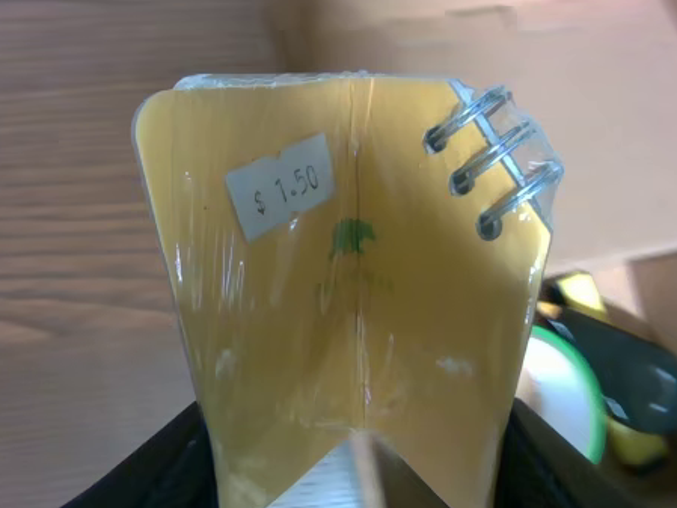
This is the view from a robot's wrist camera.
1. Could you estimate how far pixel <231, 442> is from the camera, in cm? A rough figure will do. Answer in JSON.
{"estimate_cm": 9}
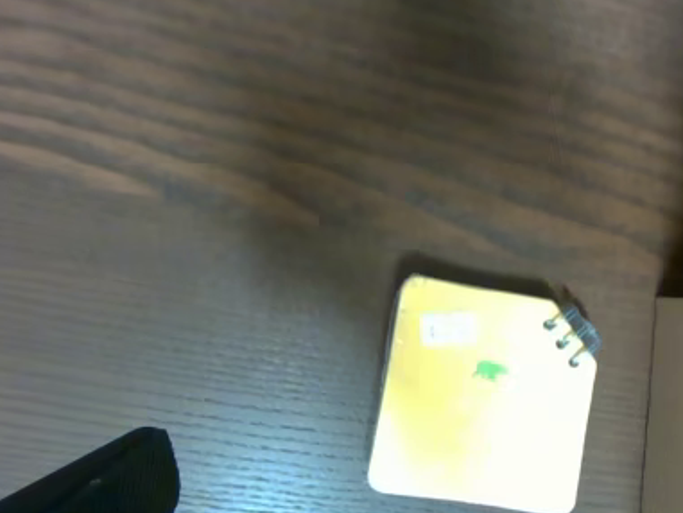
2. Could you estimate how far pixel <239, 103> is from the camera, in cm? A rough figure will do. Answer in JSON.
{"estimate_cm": 23}
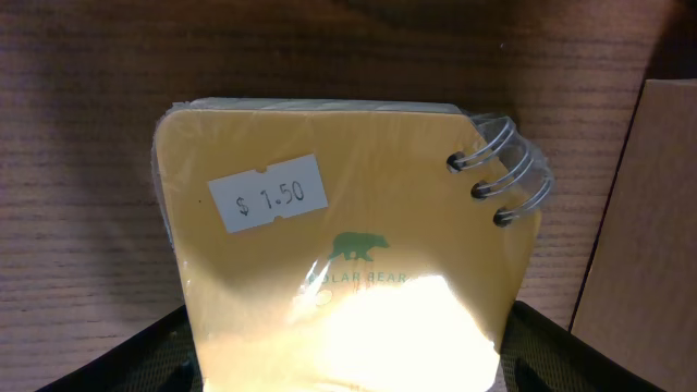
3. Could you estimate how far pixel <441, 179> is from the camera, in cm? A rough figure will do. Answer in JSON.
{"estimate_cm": 7}
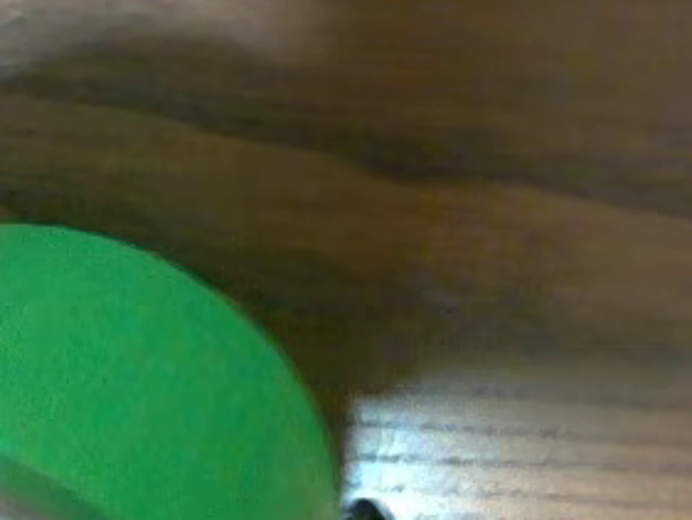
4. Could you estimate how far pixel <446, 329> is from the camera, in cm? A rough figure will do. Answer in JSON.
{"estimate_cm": 11}
